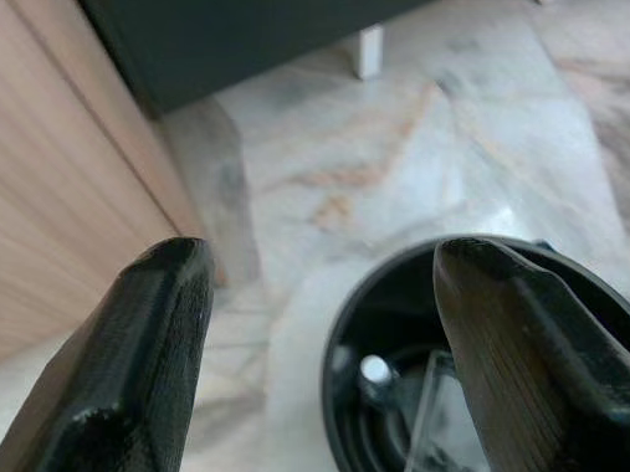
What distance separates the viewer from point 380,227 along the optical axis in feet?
2.573

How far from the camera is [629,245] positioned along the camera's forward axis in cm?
75.8

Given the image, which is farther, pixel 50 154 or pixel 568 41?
pixel 568 41

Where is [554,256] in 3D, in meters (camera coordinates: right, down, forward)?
(0.210, 0.017, 0.457)

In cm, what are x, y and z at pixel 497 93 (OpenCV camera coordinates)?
(31.0, -24.3, 87.0)

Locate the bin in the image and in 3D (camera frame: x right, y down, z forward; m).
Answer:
(351,329), at (0.032, 0.085, 0.469)

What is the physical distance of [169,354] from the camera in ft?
0.220

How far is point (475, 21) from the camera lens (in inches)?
36.68

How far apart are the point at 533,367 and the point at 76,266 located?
537mm

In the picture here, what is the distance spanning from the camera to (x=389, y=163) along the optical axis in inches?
32.56

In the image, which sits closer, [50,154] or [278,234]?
[50,154]

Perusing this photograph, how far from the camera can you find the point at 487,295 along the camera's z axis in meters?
0.080

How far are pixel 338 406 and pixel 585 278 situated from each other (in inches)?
9.34

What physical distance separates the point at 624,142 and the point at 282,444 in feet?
2.291

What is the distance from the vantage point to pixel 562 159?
2.687ft

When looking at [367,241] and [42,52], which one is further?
[367,241]

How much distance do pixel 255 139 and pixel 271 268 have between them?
235 millimetres

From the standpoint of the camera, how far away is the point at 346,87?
0.887m
